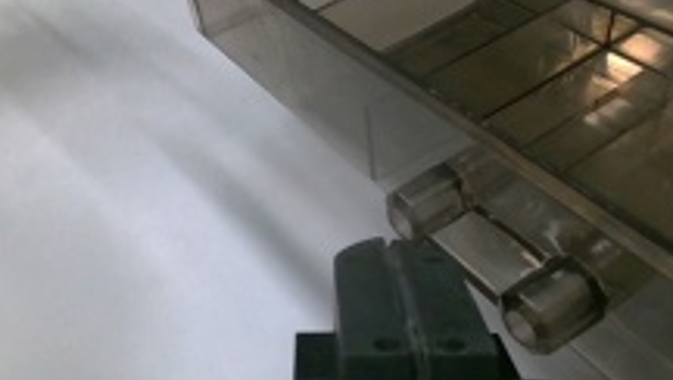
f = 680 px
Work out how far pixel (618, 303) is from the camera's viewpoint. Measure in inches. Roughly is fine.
3 in.

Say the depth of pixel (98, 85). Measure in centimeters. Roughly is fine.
25 cm.

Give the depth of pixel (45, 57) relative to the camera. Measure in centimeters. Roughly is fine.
27 cm.

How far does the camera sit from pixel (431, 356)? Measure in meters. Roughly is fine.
0.07 m.

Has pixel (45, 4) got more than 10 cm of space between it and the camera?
Yep.

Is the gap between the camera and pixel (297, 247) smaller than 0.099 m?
Nope.

